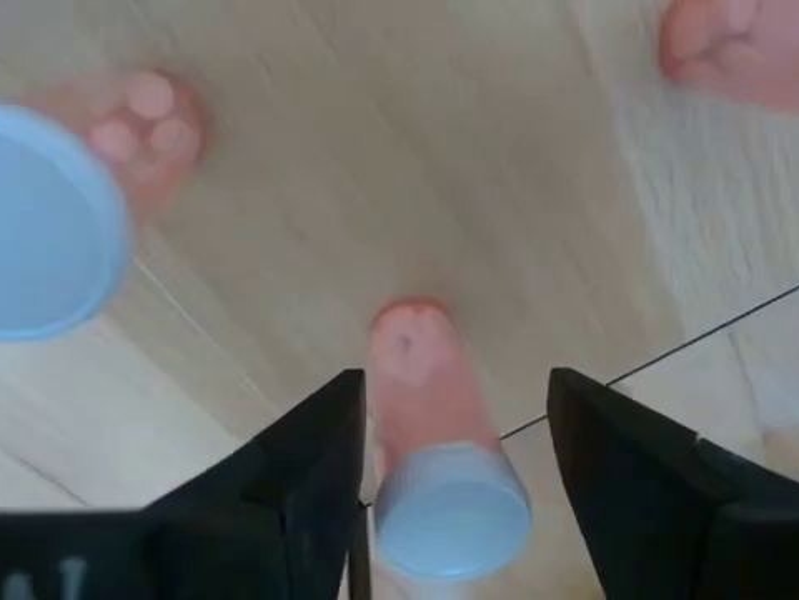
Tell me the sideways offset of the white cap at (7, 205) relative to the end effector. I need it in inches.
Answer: It comes to 2.0 in left.
